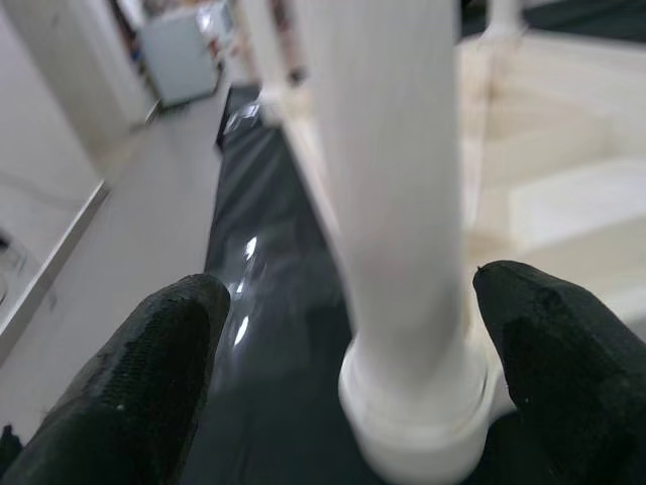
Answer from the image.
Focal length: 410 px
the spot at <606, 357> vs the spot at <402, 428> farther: The spot at <402, 428>
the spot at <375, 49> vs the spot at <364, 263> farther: The spot at <364, 263>
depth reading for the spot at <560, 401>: 6.9 cm
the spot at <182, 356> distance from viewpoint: 7.3 cm
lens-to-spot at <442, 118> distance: 8.8 cm
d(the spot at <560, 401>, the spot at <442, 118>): 5.9 cm
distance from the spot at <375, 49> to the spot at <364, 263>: 5.0 cm
